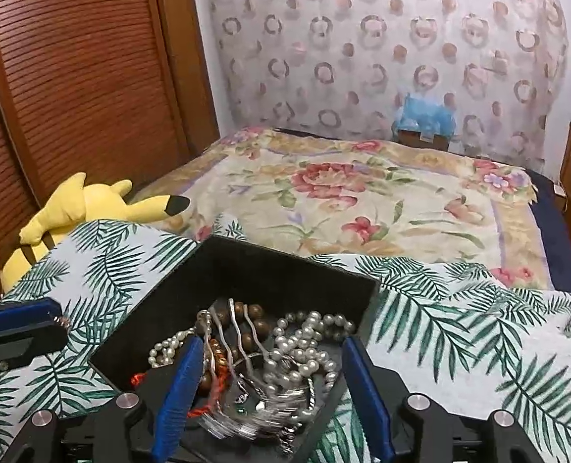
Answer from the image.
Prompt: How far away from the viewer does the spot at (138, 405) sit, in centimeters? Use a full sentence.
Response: The camera is separated from the spot at (138, 405) by 6.5 cm.

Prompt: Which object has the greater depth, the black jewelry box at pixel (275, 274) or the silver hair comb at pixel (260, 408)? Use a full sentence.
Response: Out of the black jewelry box at pixel (275, 274) and the silver hair comb at pixel (260, 408), the one further from the camera is the black jewelry box.

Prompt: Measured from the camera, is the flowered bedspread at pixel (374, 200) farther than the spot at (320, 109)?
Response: nope

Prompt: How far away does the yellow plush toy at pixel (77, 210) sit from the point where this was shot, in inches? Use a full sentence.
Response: The yellow plush toy at pixel (77, 210) sits 22.6 in from the camera.

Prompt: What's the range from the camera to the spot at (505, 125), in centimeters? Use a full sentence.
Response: The spot at (505, 125) lies at roughly 139.8 cm from the camera.

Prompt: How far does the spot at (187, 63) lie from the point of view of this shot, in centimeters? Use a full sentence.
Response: In camera coordinates, the spot at (187, 63) has a depth of 178.9 cm.

